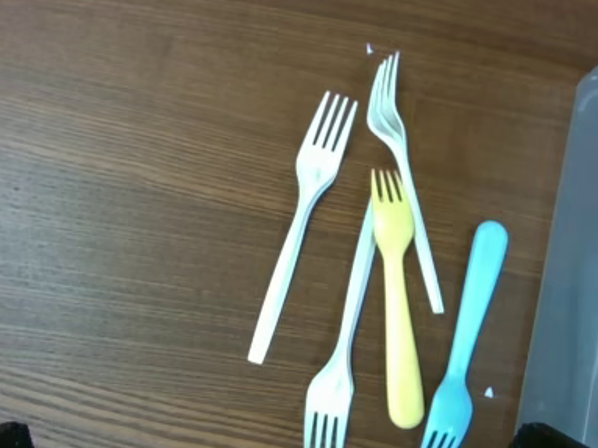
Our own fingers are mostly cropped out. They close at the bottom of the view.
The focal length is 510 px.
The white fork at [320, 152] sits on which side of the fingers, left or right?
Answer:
right
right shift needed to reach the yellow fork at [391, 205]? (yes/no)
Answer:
yes
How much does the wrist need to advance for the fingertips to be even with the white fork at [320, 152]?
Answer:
roughly 24.7cm
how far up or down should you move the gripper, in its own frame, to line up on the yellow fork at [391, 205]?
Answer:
3.2cm down
